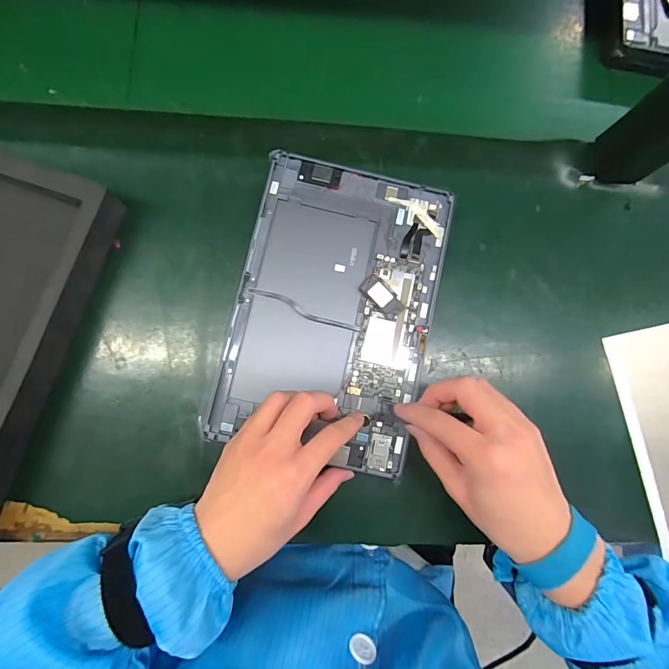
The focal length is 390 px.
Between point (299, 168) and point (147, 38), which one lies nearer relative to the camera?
point (299, 168)

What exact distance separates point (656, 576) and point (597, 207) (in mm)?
320

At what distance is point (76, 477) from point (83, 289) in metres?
0.161

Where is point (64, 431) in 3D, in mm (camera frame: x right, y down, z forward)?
(-235, 85, 337)

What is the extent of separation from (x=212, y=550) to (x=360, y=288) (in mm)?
222

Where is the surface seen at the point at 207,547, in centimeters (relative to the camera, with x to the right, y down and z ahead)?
(-8.0, 13.5, 24.4)

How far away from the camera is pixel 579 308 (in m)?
0.370

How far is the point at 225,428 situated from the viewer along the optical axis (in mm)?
317

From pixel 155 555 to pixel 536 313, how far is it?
1.196ft

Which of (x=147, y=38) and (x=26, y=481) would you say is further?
(x=147, y=38)

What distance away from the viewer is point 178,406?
34.3 cm

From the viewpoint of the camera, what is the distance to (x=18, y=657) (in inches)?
8.13

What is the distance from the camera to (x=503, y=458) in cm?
23.8

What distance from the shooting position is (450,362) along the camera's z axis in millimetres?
359

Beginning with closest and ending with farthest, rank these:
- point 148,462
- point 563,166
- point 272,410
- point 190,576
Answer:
point 190,576 < point 272,410 < point 148,462 < point 563,166

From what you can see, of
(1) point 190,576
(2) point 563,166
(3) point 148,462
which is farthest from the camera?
(2) point 563,166

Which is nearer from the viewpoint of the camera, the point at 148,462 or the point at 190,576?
the point at 190,576

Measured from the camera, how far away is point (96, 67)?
15.09 inches

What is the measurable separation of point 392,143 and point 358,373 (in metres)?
0.227

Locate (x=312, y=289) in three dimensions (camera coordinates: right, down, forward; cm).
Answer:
(-1.9, -3.9, 33.6)

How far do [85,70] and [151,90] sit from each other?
64mm

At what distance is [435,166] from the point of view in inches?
14.88

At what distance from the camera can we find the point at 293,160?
34.4 centimetres
